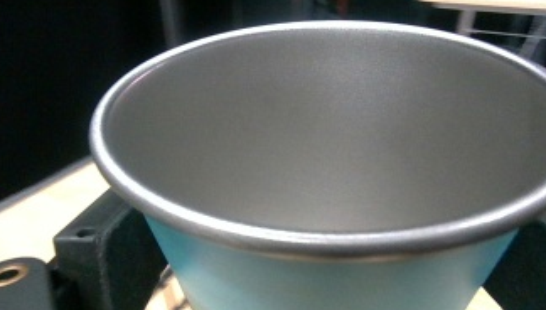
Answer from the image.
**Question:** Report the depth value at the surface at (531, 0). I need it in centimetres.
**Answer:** Around 100.6 centimetres

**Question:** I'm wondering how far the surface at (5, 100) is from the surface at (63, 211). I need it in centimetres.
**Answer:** Around 26.3 centimetres

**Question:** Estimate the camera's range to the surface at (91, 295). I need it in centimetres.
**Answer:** Around 6.7 centimetres

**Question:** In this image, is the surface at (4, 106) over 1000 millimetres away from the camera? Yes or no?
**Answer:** No

